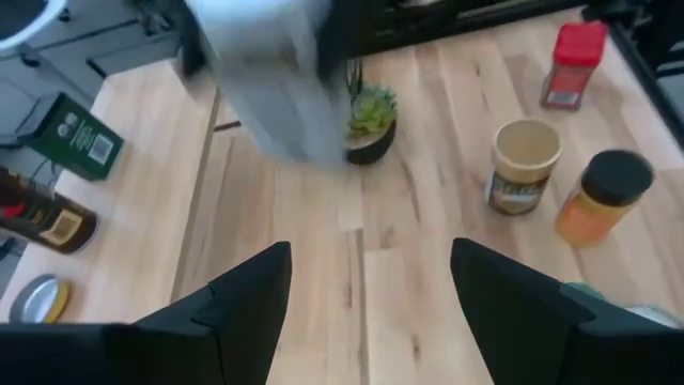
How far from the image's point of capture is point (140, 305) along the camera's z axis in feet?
0.952

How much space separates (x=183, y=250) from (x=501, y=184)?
0.308 m

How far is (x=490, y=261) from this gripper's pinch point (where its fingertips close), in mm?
36

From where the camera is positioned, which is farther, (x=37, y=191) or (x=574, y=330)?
(x=37, y=191)

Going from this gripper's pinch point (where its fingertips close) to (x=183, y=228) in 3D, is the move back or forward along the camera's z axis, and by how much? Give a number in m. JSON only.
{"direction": "forward", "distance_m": 0.210}

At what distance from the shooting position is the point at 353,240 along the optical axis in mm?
432

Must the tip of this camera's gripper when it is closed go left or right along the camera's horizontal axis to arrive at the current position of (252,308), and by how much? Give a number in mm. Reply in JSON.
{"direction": "left", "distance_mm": 29}

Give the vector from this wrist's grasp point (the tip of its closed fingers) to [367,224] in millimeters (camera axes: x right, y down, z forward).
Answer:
(18, 16, 328)

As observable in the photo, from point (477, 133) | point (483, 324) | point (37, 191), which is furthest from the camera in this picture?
point (477, 133)

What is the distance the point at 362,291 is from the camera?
397 millimetres

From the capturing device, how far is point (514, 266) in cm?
8.2

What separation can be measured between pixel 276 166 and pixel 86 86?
8.239 ft

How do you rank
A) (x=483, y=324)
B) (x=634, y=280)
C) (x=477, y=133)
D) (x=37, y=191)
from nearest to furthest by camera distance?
(x=483, y=324) → (x=37, y=191) → (x=634, y=280) → (x=477, y=133)

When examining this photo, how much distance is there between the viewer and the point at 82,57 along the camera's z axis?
252.6 cm

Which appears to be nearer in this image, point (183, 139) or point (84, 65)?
point (183, 139)

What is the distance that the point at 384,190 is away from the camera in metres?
0.455

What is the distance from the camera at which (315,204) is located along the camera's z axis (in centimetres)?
47.3

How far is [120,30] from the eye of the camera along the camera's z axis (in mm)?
2585

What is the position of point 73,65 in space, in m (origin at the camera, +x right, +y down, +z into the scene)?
(-1.982, -0.952, 2.498)

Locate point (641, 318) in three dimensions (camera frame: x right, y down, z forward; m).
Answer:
(0.052, 0.021, 0.060)

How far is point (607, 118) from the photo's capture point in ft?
1.391

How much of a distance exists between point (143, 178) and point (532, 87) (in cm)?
50.5

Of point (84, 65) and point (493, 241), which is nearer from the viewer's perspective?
point (493, 241)

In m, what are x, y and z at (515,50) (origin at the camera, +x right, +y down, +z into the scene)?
(0.257, -0.218, 0.516)

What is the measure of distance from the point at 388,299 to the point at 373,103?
0.234 metres

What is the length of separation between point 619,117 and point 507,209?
0.672 feet

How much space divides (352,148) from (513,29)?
0.346 metres
